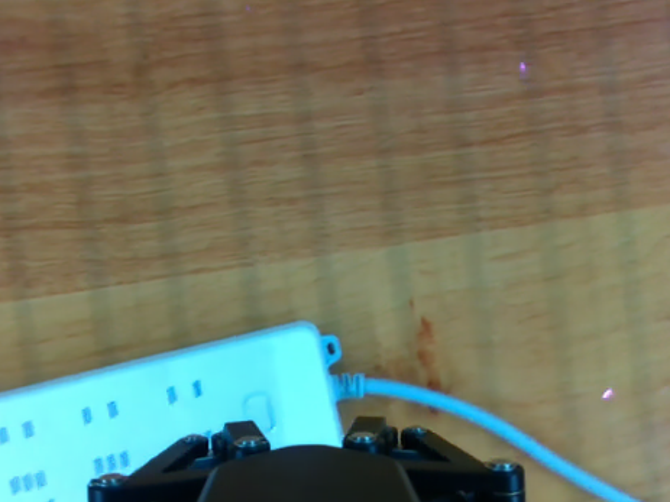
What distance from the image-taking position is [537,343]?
0.352 meters

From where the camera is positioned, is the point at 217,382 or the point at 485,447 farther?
the point at 485,447

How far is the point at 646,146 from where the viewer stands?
1.153 ft

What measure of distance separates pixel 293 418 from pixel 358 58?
0.188 m

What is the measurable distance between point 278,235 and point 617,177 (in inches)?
7.12

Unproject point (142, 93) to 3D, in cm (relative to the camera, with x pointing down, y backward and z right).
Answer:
(-8.3, -34.2, -10.1)

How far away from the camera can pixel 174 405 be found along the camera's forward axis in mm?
318

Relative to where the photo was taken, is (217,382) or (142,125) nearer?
(217,382)

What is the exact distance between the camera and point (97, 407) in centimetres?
31.6

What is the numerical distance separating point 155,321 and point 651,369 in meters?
0.265

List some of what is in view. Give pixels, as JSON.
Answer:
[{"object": "white rocker button", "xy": [259, 413]}]

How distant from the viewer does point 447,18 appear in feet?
1.136

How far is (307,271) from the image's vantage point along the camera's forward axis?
0.347m

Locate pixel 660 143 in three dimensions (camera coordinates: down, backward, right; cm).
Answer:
(-5.6, -35.2, 17.1)

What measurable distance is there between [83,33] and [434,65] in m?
0.184

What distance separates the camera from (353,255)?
348mm

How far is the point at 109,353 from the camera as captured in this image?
1.128ft

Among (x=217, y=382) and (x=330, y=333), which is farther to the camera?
(x=330, y=333)
